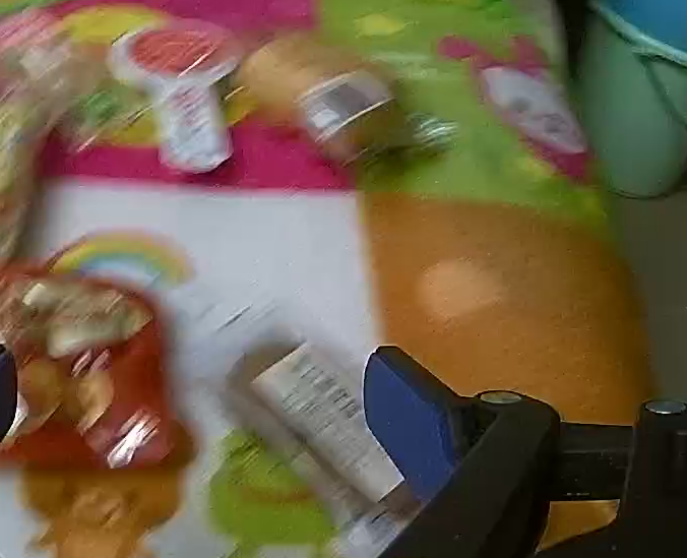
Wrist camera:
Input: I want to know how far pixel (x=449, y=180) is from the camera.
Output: around 33.6 cm
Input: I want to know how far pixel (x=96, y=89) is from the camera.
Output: around 32.8 cm
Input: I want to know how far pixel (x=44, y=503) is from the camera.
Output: around 20.6 cm
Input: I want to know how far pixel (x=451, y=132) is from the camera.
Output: around 36.1 cm
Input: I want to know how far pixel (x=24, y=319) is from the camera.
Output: around 22.7 cm
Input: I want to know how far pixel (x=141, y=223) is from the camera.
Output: around 28.9 cm
